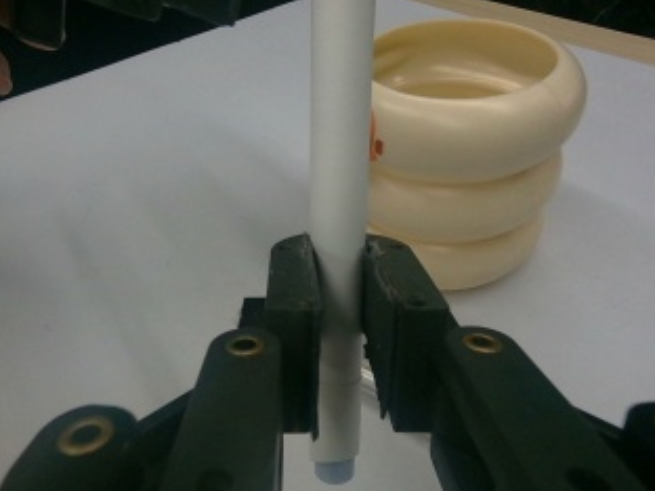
the bowl seen at <473, 131> depth from viewpoint	6.3 in.
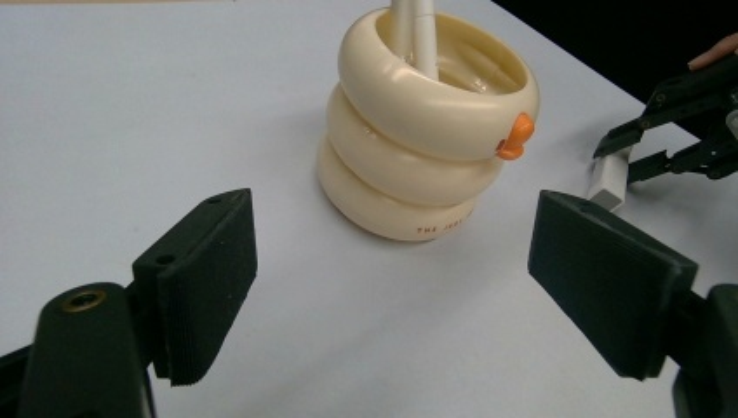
the small orange nub seen at <519, 136> depth from viewpoint	6.5 in.
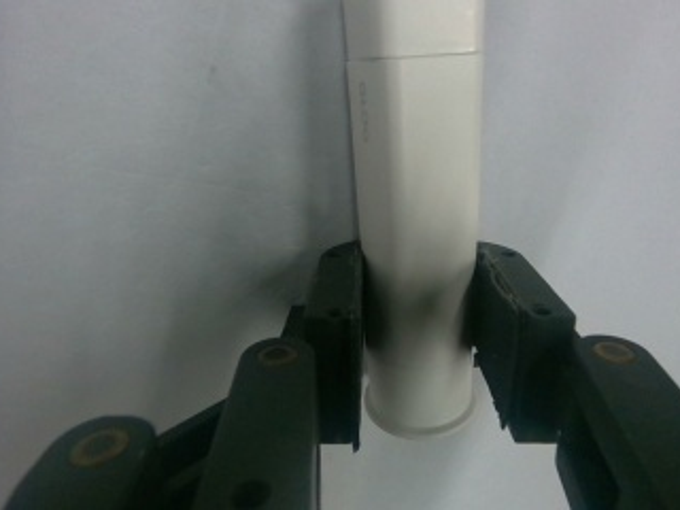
the white tube seen at <417, 245> depth from viewpoint	3.1 in.
